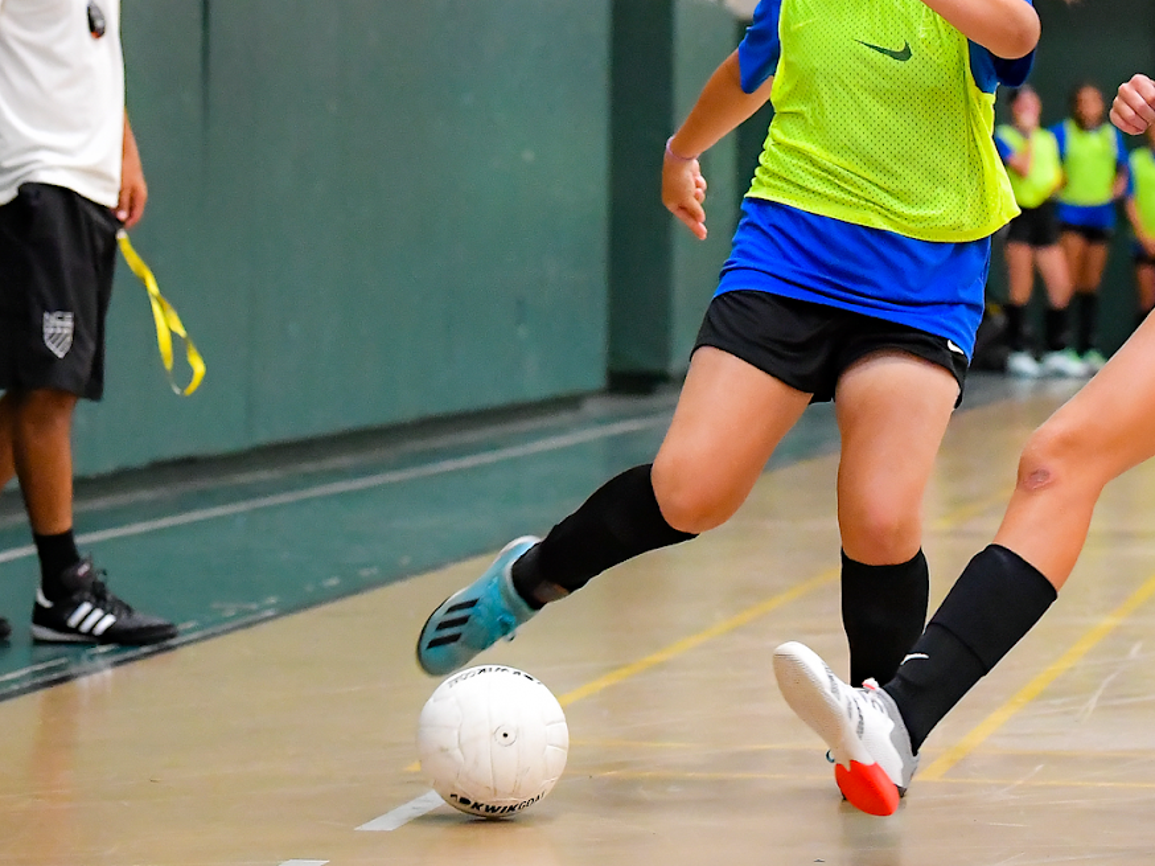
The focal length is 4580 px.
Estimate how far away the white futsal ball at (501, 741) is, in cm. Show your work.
Edges: (490, 664), (490, 817)
Actual span ≈ 25.5 cm
Apparent span = 817 - 664 = 153 px
Distance from the camera = focal length × actual span / apparent span = 4580 × 25.5 / 153 = 763.3 cm
